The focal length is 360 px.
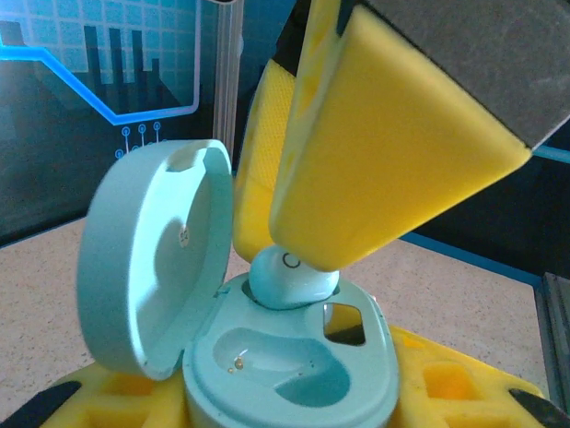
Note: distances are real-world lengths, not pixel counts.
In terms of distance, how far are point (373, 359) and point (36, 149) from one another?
626mm

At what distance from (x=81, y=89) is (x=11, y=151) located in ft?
0.462

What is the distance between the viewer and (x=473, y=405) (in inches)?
2.13

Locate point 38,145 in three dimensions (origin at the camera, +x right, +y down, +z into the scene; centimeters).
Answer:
(-37.2, -10.3, 53.8)

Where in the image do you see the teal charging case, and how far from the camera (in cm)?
[296,383], 6.3 cm

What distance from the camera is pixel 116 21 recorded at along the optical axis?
1.904 ft

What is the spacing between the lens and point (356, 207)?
0.059 metres

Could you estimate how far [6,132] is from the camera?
49.7 cm

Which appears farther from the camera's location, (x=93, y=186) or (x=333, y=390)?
(x=93, y=186)

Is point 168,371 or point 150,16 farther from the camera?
point 150,16

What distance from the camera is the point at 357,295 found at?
0.086 meters

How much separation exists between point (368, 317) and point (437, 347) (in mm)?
15

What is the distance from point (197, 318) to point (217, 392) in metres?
0.024

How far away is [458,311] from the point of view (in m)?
0.513

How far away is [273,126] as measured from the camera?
103 millimetres

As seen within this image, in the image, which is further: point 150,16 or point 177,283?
point 150,16

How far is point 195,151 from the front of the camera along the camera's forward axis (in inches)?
2.61

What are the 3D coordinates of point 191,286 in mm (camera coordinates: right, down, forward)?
(-22, 17, 85)
